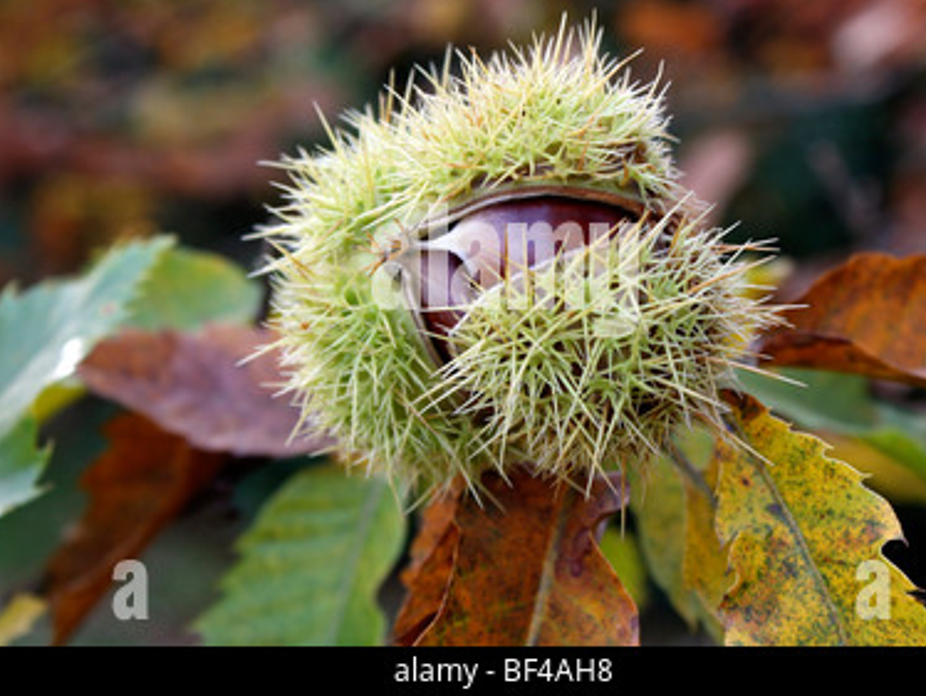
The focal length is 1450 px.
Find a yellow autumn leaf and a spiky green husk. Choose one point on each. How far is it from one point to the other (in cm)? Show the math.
Yellow autumn leaf: at (808, 548), depth ≈ 20.2 cm
Spiky green husk: at (501, 340), depth ≈ 19.8 cm
Gap in the image plane ≈ 5.2 cm
Depth gap = 20.2 − 19.8 = 0.4 cm
Total distance = √(gap in the image plane² + depth gap²) = √(5.2² + 0.4²) = 5.2 cm
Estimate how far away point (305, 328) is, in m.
0.210
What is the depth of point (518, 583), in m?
0.213
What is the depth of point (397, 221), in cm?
20.9
